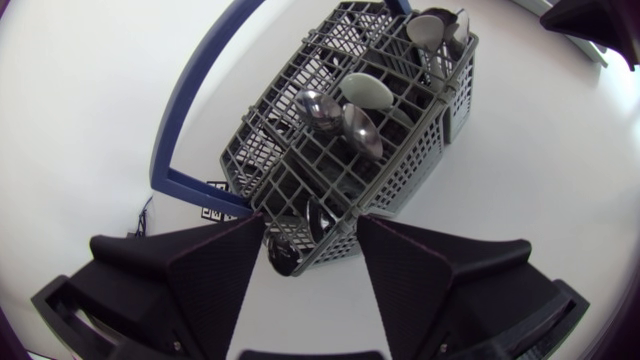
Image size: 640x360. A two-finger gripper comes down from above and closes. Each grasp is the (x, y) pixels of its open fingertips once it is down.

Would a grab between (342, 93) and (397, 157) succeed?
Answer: No

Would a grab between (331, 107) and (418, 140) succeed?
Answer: No

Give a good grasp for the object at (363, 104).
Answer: [[338, 144], [404, 97]]

